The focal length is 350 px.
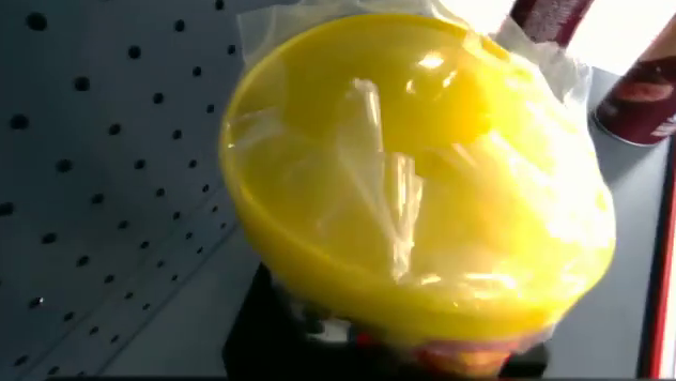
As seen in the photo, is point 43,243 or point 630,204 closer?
point 43,243

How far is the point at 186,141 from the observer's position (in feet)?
0.64

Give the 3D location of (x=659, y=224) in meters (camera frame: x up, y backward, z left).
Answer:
(-0.028, -0.286, -0.262)

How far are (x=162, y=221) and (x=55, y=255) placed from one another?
0.06 m

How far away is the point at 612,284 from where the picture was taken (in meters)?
0.26

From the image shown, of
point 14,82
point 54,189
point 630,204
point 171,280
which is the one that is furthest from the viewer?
point 630,204

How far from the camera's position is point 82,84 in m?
0.14

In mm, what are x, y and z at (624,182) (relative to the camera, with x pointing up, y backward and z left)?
(7, -310, -253)

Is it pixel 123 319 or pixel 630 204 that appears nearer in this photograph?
pixel 123 319

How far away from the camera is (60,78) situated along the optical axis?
0.13 metres

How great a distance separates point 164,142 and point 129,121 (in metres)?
0.02

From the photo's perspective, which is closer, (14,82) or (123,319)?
(14,82)

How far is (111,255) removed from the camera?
0.19 meters

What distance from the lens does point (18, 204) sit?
13.7cm

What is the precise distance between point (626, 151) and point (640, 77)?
0.218 ft

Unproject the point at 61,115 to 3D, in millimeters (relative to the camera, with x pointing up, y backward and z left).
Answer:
(29, -135, 107)

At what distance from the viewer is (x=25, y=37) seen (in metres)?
0.12

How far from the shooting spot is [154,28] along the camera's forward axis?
0.495ft

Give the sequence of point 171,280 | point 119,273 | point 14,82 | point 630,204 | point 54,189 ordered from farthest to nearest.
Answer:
point 630,204 > point 171,280 > point 119,273 > point 54,189 > point 14,82

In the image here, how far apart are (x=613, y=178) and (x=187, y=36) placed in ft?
1.17

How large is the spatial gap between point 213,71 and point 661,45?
35.5 centimetres

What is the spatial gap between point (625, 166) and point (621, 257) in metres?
0.10

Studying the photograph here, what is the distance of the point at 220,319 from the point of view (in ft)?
0.79
